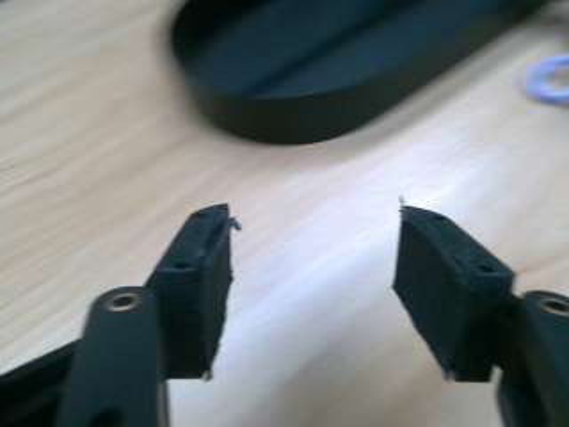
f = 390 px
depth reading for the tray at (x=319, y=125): 18.9cm.
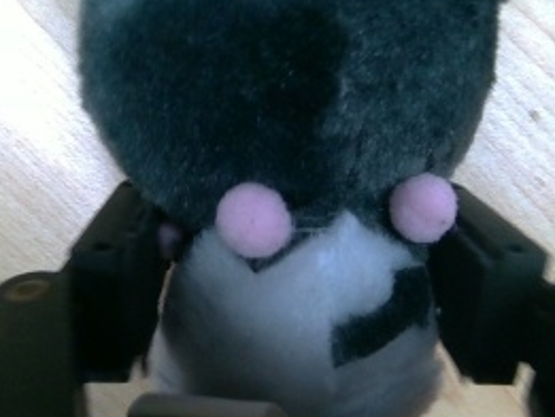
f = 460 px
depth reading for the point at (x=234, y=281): 7.6cm.
